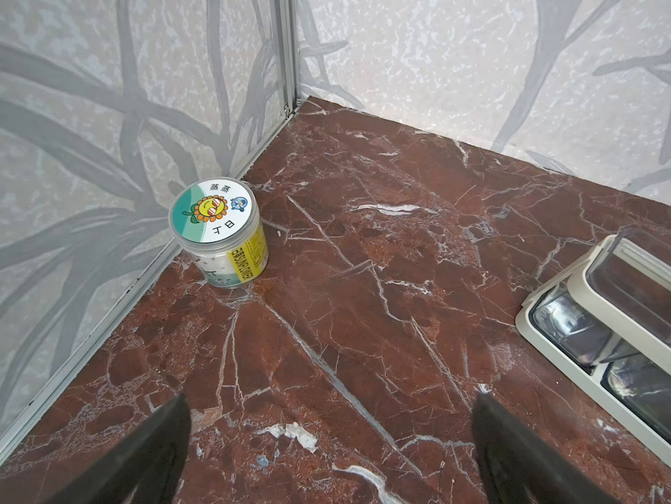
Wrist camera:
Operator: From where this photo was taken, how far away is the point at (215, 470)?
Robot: 9.4 in
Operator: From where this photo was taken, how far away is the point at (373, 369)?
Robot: 11.3 in
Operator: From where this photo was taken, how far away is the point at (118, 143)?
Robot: 11.6 in
